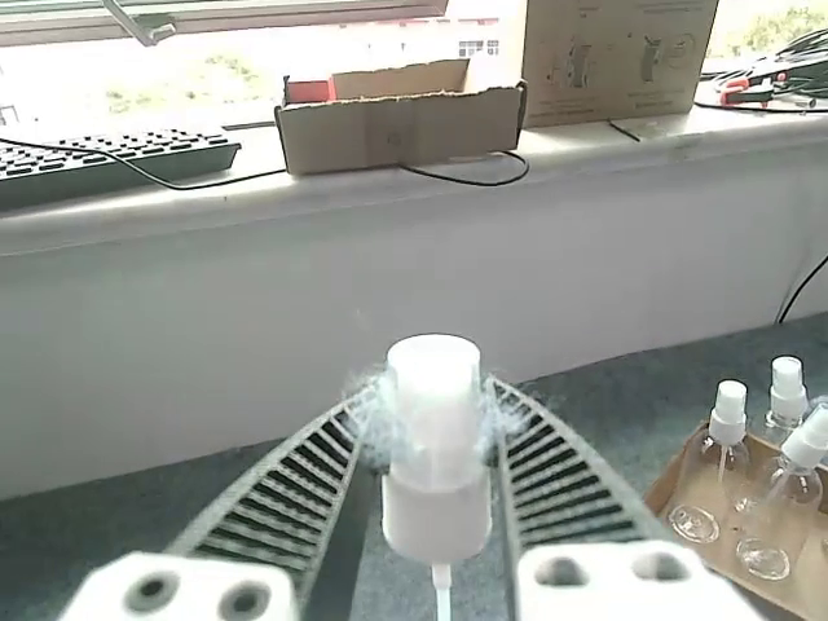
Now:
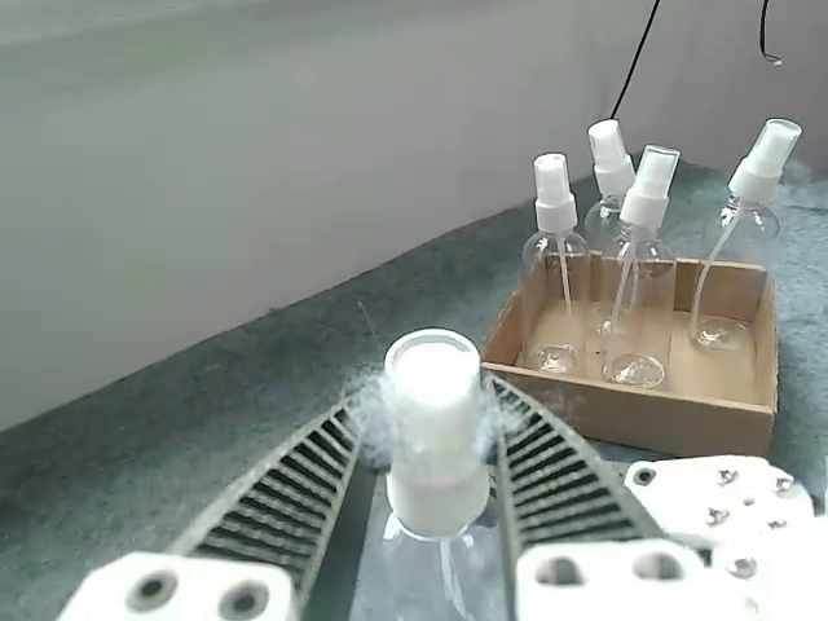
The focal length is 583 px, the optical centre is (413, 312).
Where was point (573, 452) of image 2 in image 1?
on the gripper
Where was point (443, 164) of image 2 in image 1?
[632, 302]
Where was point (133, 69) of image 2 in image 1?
[418, 220]
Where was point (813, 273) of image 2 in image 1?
out of view
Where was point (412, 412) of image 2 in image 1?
moved
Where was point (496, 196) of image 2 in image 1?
[674, 331]
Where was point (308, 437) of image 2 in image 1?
on the gripper
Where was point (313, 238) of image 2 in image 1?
[508, 346]
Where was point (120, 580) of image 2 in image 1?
on the gripper
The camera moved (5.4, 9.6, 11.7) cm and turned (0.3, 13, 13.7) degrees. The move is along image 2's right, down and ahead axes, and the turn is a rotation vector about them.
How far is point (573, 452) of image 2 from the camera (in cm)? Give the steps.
Match in image 1: it moves with the camera, so can't triangulate
Depth ≈ 10.5 cm
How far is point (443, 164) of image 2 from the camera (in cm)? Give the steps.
Match in image 1: (632, 302)
Lens distortion: small
With the camera's turn undone = (632, 302) rotated by (-0.3, -13, -13.7) degrees = (484, 272)
Shift in y = 272 - 164 = 108 px
Pixels from centre = 272 - 312 = -40 px
Depth = (focal length × move down - pixels from centre × move ahead) / shift = (583 × 9.6 - (-40) × 11.7) / 108 = (5596.8 - (-468)) / 108 = 6064.8 / 108 = 56.2 cm
